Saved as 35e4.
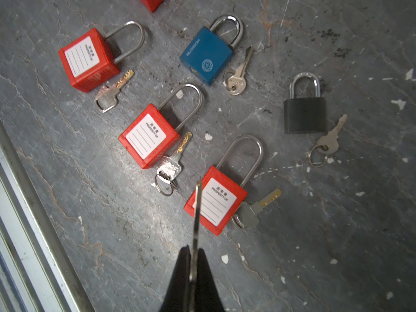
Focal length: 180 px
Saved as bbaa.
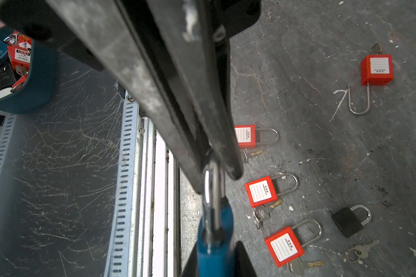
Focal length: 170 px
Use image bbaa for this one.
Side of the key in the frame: right.
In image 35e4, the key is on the left.
